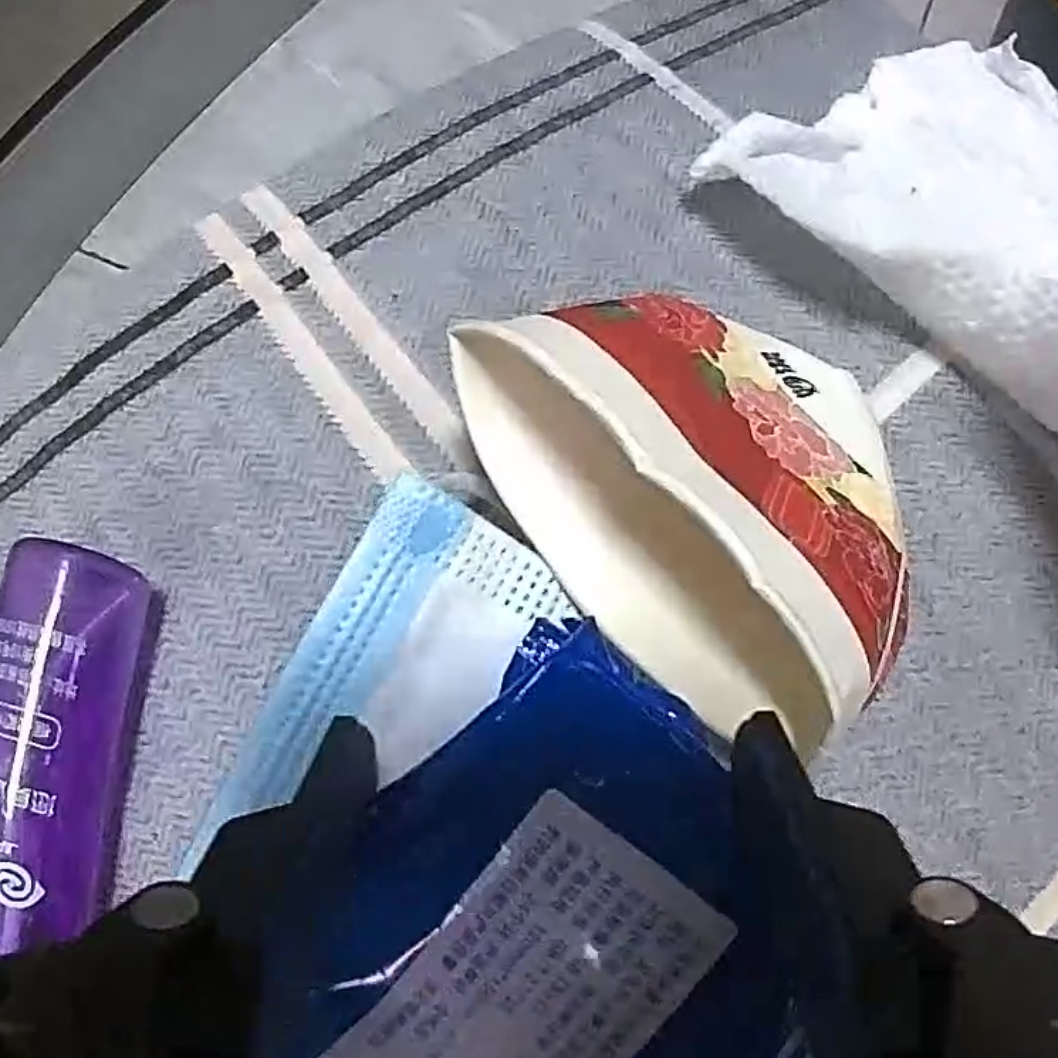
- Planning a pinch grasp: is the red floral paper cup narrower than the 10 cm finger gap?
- Yep.
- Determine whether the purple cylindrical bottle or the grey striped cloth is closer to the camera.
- The purple cylindrical bottle.
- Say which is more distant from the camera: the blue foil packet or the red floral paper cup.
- The red floral paper cup.
